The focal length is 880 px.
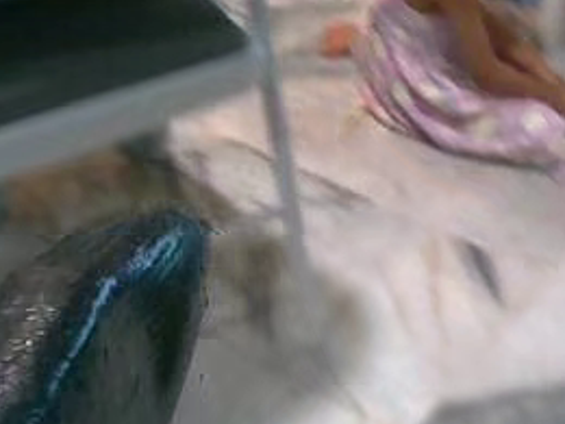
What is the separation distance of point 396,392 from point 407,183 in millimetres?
347

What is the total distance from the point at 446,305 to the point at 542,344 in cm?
12.3

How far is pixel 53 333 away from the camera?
7.1 centimetres

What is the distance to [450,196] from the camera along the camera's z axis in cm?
119.2

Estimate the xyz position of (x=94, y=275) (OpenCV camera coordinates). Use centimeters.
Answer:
(-1.6, 0.5, 7.8)

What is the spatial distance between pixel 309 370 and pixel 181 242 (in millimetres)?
914

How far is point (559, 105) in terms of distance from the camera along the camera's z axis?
3.984 ft

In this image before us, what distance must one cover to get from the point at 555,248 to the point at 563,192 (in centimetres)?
11.6

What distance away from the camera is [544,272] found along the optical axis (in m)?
1.08

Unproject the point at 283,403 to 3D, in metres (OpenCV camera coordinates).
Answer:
(0.004, 0.205, 0.961)

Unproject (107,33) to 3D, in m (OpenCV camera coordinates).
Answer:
(-0.153, -0.160, 0.813)

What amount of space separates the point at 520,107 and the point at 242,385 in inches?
21.45

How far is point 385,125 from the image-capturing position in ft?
4.30

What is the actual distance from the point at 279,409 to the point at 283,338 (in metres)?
0.10

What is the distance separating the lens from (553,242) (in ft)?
3.68

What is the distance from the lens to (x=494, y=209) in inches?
46.10

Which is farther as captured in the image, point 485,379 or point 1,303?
point 485,379

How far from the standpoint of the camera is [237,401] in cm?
96.7

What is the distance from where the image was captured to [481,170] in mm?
1232
